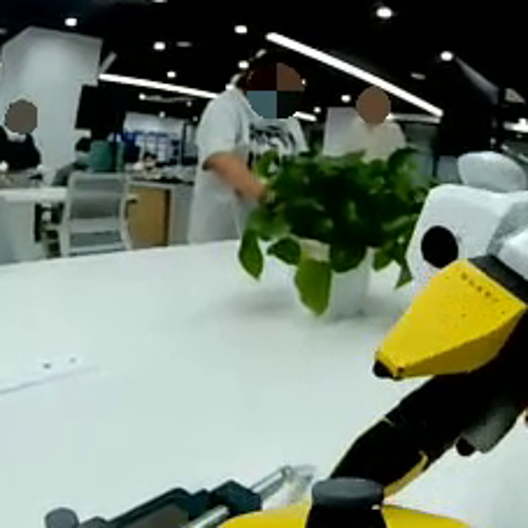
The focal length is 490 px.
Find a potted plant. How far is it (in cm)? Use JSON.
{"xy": [331, 215], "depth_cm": 74.9}
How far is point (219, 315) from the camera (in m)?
0.778
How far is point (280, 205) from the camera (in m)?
0.778
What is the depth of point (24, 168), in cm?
338.3
